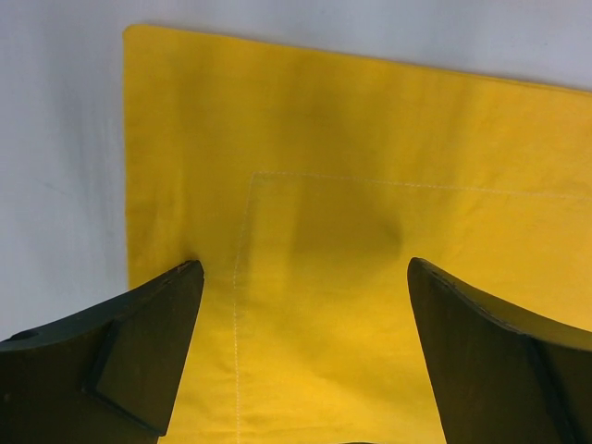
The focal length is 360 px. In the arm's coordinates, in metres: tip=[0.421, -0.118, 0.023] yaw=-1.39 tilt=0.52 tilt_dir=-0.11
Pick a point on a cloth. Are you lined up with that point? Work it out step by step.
Cloth: pixel (370, 185)
Where the gripper would land: (300, 261)
Gap right in the image ≈ 0.028 m
Gap up in the image ≈ 0.032 m
Image right, in the arm's axes = (cos(yaw), sin(yaw)) = (cos(-1.39), sin(-1.39)) = (0.180, -0.984)
Image up, in the arm's axes = (-sin(yaw), cos(yaw)) = (0.984, 0.180)
Move = gap right × image right + gap up × image up = 0.028 × (0.180, -0.984) + 0.032 × (0.984, 0.180) = (0.037, -0.022) m
Target = tip + move = (0.421, -0.118) + (0.037, -0.022) = (0.458, -0.140) m
Distance to move = √(0.037² + (-0.022)²) = 0.043 m
Lined up (within 0.02 m)? 0.043 ≥ 0.02, so no
